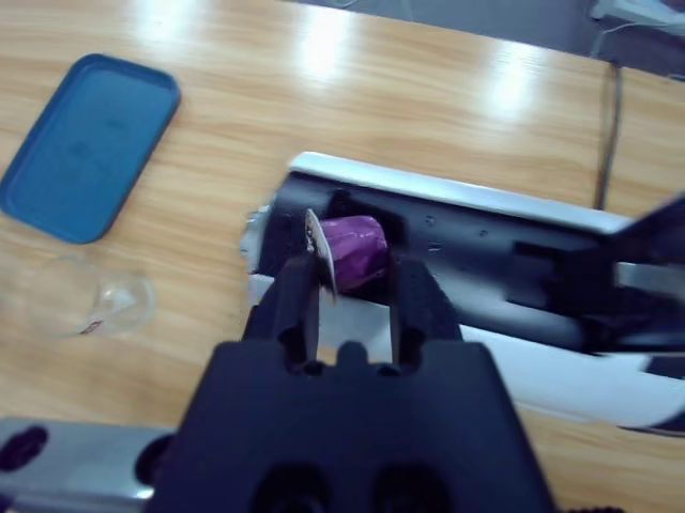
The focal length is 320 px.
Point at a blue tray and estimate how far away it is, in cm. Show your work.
Location: (75, 170)
Edges: (41, 229), (134, 63)
Size in the image = √((134 − 41)² + (229 − 63)²) = 190 px
Real size ≈ 23.6 cm
Distance from the camera = focal length × real size ÷ size in the image = 320 × 23.6 ÷ 190 = 39.7 cm
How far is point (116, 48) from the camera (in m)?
0.419
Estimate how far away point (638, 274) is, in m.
0.101
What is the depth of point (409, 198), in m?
0.141
